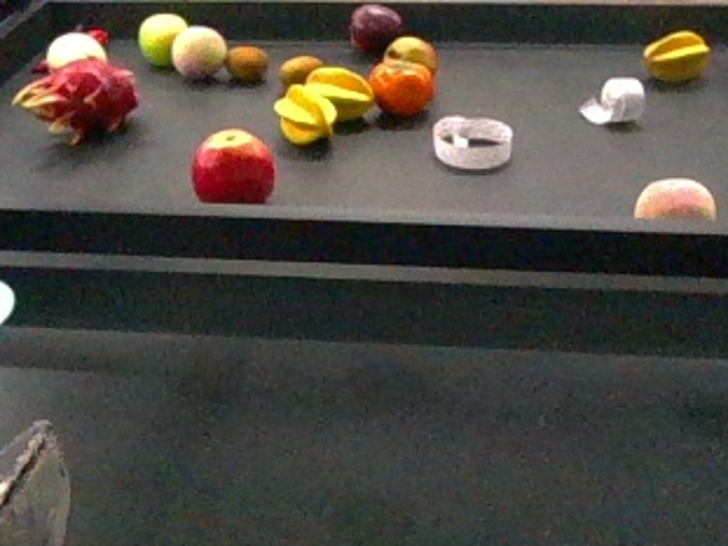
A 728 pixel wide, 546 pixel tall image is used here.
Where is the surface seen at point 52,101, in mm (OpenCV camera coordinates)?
(-399, -220, 1180)

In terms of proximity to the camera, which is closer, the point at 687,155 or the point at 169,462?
the point at 169,462

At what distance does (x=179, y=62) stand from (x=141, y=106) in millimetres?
121

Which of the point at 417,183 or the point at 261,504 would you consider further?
the point at 417,183

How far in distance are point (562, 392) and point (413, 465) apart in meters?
0.15

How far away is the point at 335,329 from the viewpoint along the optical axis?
843 millimetres

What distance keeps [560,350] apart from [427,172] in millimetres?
372

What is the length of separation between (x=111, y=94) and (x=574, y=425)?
0.77 meters

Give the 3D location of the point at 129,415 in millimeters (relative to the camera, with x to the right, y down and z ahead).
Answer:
(-192, 117, 767)

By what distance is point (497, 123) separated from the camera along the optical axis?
1.18m

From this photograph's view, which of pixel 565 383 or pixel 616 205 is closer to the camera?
pixel 565 383

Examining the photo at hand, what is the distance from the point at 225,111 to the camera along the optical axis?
4.226 ft

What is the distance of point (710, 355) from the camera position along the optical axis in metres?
0.81

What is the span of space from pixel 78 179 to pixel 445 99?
518mm

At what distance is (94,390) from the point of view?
2.603ft

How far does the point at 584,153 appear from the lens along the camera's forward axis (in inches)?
45.70

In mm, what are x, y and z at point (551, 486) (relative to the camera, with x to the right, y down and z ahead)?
(138, 157, 696)

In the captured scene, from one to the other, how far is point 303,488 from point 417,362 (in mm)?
171

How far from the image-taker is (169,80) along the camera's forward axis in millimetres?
1385

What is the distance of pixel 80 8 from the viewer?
5.119ft

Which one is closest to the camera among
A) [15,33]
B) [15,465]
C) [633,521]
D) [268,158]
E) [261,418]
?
[15,465]

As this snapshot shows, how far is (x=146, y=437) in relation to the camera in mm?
746

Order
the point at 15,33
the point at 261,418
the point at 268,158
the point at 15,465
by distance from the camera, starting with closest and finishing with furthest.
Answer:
the point at 15,465
the point at 261,418
the point at 268,158
the point at 15,33
